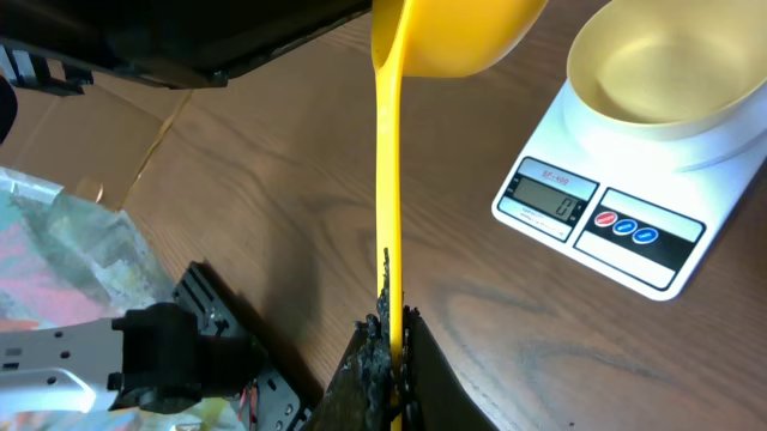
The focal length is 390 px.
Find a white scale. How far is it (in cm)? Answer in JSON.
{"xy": [624, 199], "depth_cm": 29.6}
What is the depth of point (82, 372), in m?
0.30
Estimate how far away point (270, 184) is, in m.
0.56
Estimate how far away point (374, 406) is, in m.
0.06
